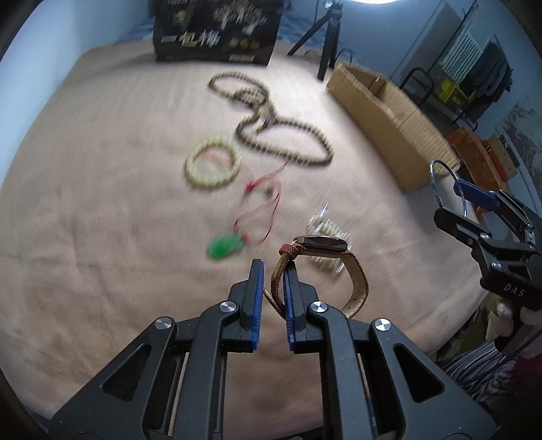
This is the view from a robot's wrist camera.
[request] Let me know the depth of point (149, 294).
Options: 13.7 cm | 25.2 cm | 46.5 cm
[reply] 13.7 cm
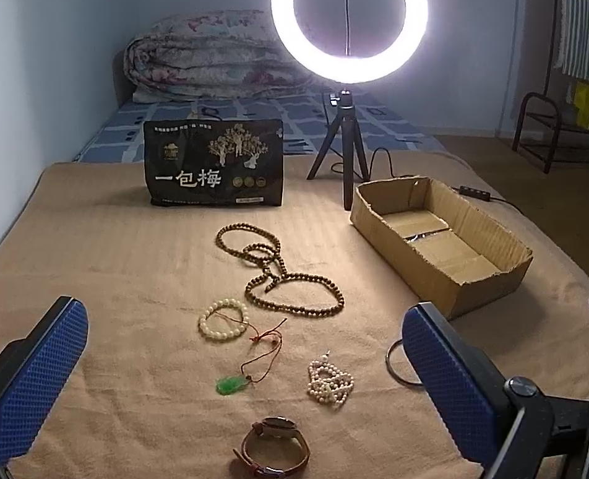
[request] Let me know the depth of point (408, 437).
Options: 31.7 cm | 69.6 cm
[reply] 31.7 cm
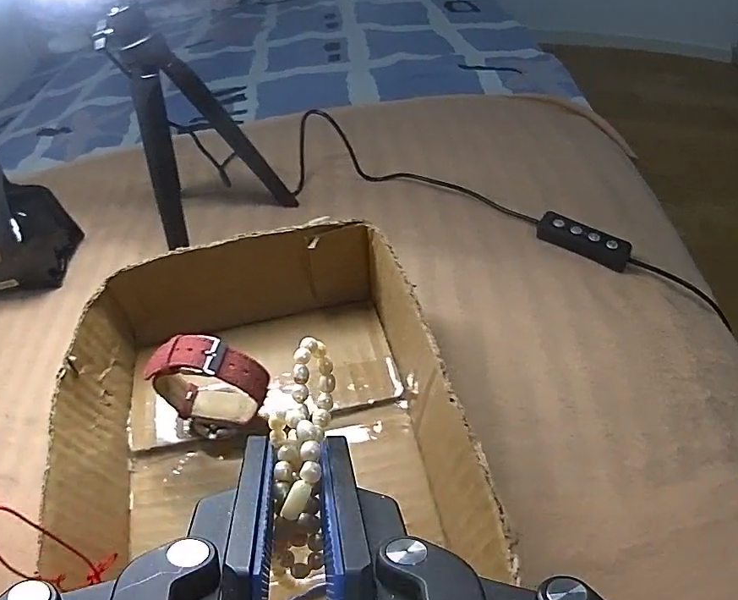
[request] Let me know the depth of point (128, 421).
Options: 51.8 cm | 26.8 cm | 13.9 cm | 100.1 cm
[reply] 26.8 cm
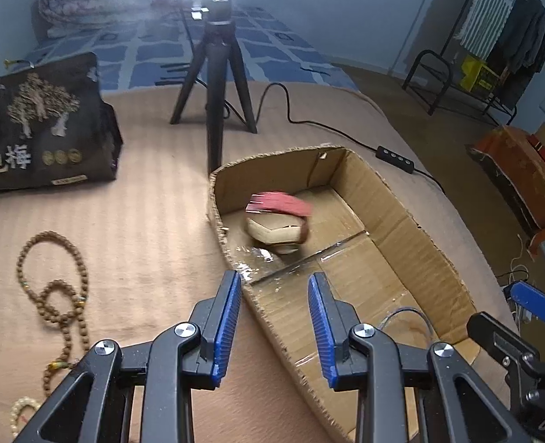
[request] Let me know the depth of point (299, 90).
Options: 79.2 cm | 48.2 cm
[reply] 48.2 cm
